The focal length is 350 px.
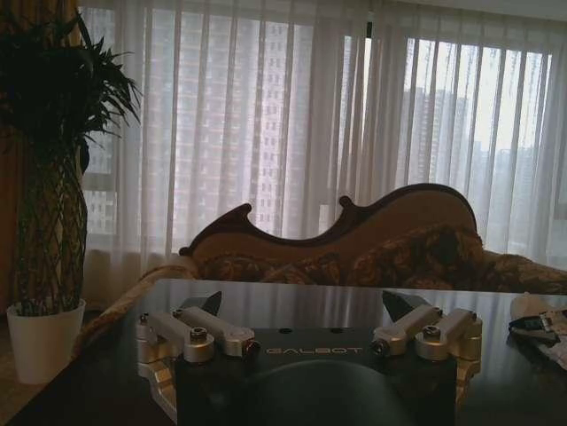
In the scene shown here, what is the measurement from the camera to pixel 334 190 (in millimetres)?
2555

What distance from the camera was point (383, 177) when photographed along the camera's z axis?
261.0cm

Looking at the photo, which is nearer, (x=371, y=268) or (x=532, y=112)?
(x=371, y=268)

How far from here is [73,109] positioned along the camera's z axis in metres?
1.618

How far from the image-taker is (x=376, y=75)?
255.1cm

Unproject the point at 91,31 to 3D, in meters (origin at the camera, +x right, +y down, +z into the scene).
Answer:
(-1.292, -1.244, 2.325)

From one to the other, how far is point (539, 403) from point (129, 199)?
2502mm

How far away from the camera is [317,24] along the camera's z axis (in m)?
2.448

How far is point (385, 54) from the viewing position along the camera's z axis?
2.549m

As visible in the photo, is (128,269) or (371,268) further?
(128,269)

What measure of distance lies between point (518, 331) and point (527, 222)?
8.873ft

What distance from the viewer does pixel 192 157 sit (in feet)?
7.997

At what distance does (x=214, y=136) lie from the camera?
2442 millimetres

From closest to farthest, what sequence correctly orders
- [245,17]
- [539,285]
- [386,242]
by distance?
[539,285]
[386,242]
[245,17]

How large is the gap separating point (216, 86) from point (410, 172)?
5.067ft

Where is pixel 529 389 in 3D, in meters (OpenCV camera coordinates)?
(0.256, 0.180, 0.362)

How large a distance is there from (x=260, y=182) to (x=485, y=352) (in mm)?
2145

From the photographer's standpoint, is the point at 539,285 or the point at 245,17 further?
the point at 245,17

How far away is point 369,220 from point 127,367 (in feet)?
5.747

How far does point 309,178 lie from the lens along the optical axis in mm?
2532

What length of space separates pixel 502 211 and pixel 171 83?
2636 mm

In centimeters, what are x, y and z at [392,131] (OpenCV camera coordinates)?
(80.7, -63.6, 259.6)

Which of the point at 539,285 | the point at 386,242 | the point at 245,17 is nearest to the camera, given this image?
the point at 539,285
